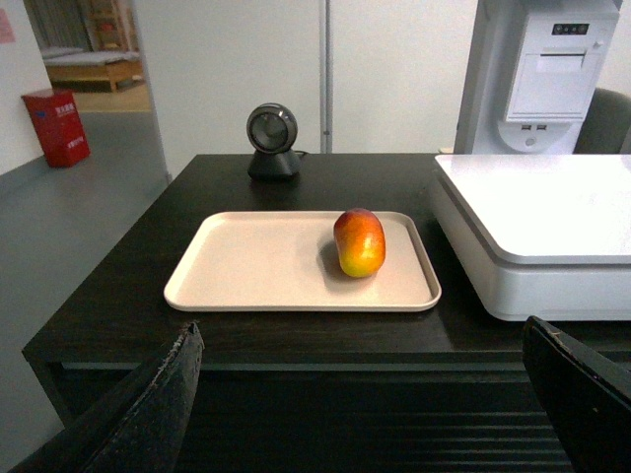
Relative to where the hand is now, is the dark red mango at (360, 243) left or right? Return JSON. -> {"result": "right"}
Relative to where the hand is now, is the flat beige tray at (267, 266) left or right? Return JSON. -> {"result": "left"}
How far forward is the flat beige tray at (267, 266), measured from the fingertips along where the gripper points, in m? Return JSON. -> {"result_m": 0.338}
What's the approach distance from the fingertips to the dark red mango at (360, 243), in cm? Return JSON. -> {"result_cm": 31.2}
